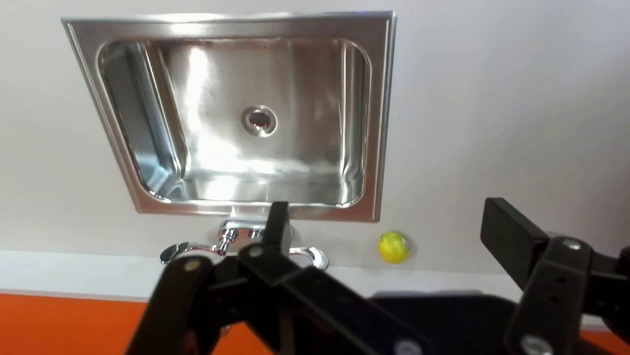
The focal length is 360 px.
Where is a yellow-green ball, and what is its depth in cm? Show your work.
Position in the image: (393, 248)
Endpoints: (394, 230), (394, 264)
Size in pixels = 264 - 230 = 34 px
Real size: about 6.0 cm
Depth = focal length * real size / size in pixels = 360 * 6.0 / 34 = 63.5 cm
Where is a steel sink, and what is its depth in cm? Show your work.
Position in the image: (386, 123)
Endpoints: (101, 120), (388, 116)
Size in pixels = sqrt((388 - 101)^2 + (120 - 116)^2) = 287 px
Real size: about 48.2 cm
Depth = focal length * real size / size in pixels = 360 * 48.2 / 287 = 60.5 cm
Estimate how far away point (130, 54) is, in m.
0.613
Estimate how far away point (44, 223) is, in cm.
77.4
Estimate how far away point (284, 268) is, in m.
0.104
